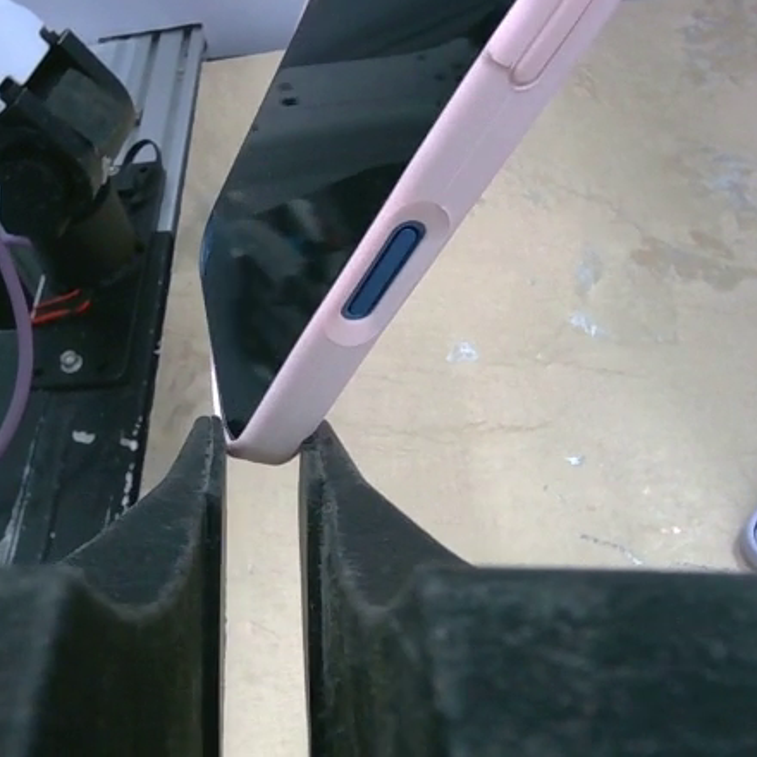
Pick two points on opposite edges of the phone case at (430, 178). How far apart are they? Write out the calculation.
True span ≈ 1.0 cm
Edges: (408, 163), (470, 207)
Span in pixels = √((470 − 408)² + (207 − 163)²) = 76 px
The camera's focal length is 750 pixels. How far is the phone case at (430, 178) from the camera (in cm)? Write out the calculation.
Depth = focal length × true span / span in pixels = 750 × 1.0 / 76 = 9.9 cm
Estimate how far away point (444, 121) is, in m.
0.10
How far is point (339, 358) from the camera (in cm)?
11.9
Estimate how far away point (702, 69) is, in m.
0.53
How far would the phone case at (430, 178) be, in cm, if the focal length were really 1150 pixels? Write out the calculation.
Depth = focal length × true span / span in pixels = 1150 × 1.0 / 76 = 15.1 cm
